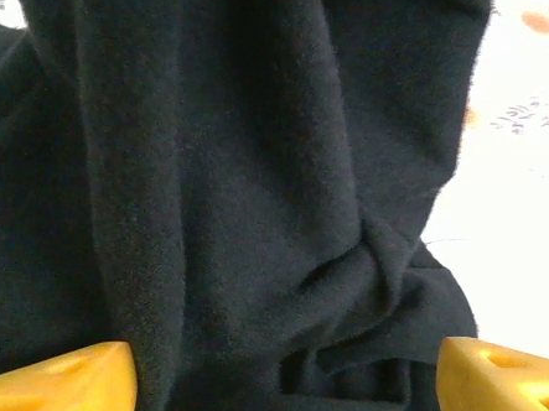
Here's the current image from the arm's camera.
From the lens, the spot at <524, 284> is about 28.0 cm away.
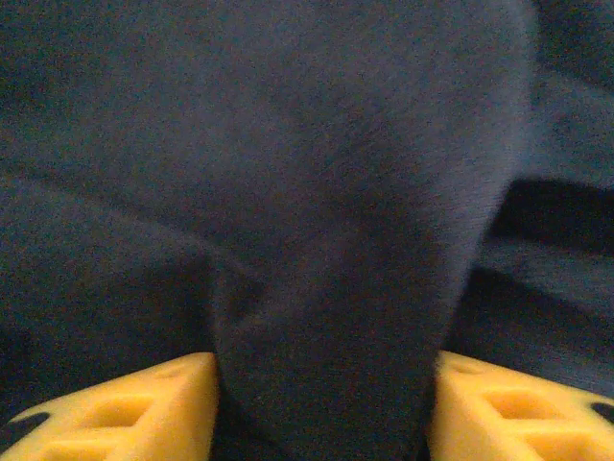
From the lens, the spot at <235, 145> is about 9.6 cm away.
